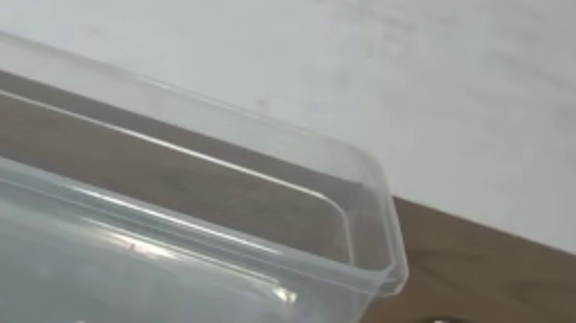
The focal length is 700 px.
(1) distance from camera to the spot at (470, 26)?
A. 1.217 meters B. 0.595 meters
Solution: B.
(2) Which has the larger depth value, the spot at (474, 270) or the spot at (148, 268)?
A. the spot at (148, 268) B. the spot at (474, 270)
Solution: B.
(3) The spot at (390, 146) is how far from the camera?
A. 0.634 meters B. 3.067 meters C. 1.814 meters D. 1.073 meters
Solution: A.
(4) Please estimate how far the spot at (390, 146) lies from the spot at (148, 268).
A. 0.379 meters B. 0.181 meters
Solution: A.
